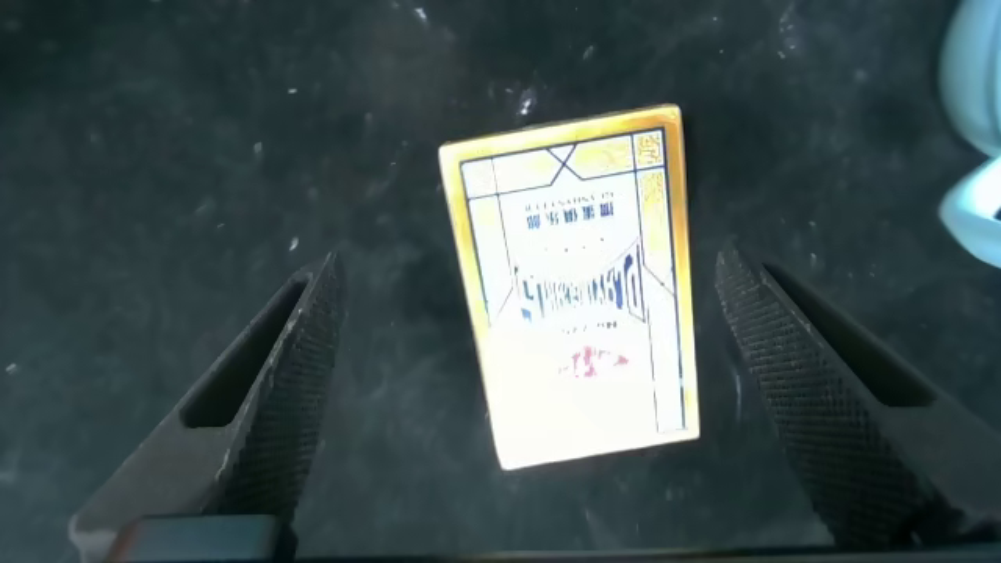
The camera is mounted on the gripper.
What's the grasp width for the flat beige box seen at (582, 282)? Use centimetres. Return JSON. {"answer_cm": 6.2}
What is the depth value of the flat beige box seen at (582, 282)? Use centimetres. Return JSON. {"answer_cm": 13.8}
